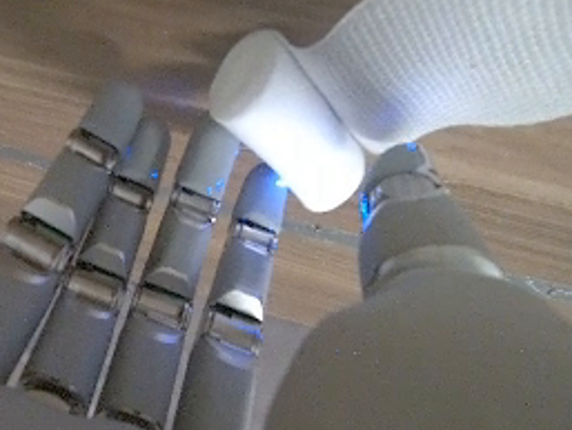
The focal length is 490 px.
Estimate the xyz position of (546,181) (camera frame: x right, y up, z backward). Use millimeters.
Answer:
(75, 7, -178)

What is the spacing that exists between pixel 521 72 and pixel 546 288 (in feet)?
0.498

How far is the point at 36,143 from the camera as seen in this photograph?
0.235m

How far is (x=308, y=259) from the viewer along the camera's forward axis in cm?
30.3

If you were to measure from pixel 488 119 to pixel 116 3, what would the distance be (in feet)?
0.337

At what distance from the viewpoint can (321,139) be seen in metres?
0.145

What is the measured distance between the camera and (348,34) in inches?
5.26

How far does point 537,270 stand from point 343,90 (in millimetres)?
139

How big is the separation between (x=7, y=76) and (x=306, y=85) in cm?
12.1

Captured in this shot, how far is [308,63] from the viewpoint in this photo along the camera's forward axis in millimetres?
144

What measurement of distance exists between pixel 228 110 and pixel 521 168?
9.4cm

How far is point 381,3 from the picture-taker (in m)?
0.124

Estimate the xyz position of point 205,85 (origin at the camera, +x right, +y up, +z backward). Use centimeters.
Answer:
(-2.7, 3.8, -16.5)

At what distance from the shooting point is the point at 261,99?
5.04 inches

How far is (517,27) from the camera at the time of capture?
0.411 feet

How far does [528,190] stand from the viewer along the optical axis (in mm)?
185

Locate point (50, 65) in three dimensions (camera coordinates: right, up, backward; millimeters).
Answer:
(-84, 49, -170)
